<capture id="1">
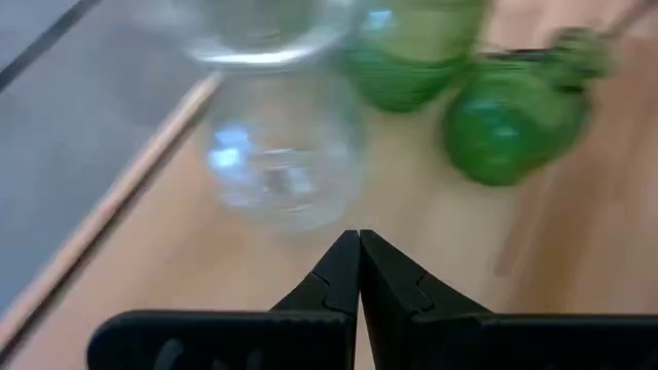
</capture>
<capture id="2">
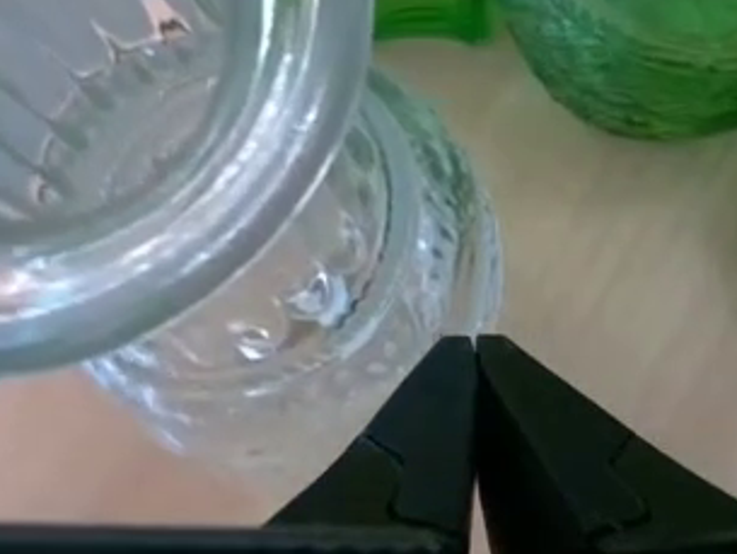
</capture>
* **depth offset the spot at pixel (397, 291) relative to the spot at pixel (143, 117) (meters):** 0.028
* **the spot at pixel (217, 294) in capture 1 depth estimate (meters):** 0.171
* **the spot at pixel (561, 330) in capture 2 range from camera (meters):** 0.168
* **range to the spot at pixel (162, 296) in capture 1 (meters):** 0.169
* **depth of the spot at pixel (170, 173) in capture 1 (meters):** 0.190
